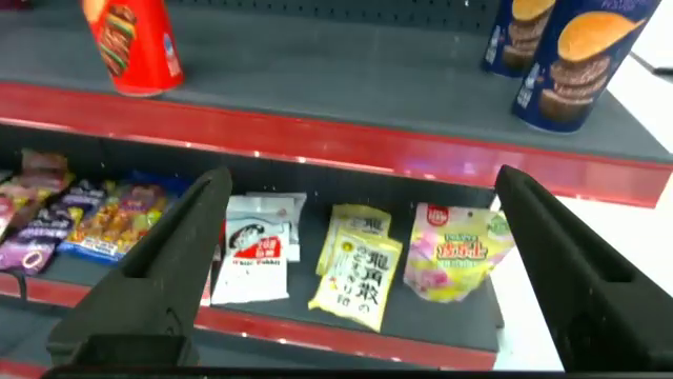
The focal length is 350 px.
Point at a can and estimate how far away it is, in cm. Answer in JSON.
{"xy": [594, 26], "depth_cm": 26.2}
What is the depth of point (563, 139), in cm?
31.0
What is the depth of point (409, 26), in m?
0.535
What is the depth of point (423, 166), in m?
0.316
